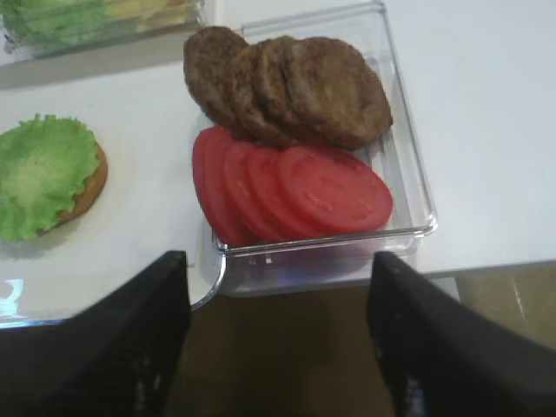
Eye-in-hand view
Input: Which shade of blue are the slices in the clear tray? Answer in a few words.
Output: They're red, not blue.
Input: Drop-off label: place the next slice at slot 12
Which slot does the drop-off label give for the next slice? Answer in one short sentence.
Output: The next slice should go at slot 12.
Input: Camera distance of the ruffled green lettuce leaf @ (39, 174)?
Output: About 13.5 inches.
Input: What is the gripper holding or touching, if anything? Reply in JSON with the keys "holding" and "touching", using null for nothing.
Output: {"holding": null, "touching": null}
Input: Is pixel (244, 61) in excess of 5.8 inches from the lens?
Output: yes
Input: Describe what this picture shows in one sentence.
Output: A clear tray of burger patties and tomato slices sits on a white surface, with a lettuce-topped bun to its left and two blurry dark gripper fingers in the foreground.
